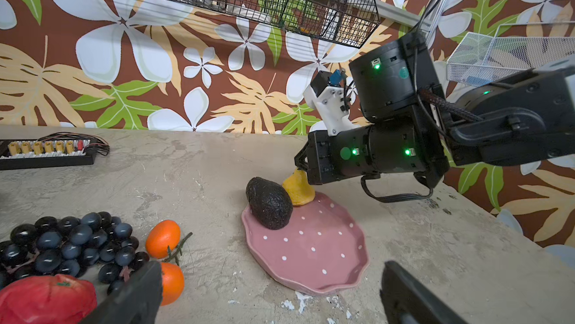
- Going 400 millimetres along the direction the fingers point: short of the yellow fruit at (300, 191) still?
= No.
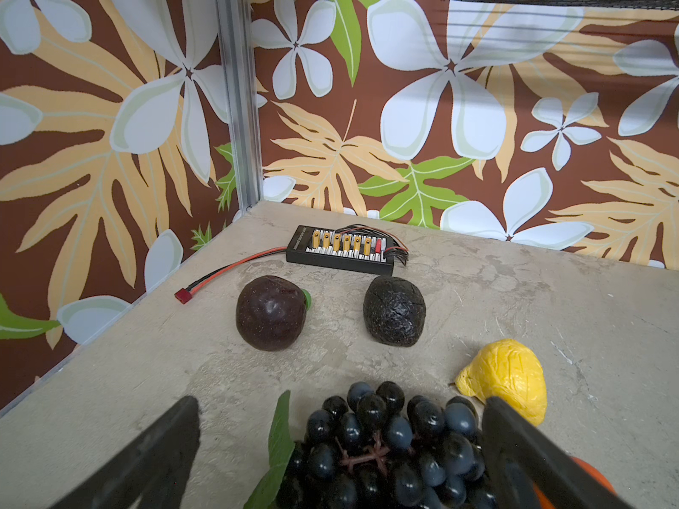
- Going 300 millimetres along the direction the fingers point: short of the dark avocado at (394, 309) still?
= No.
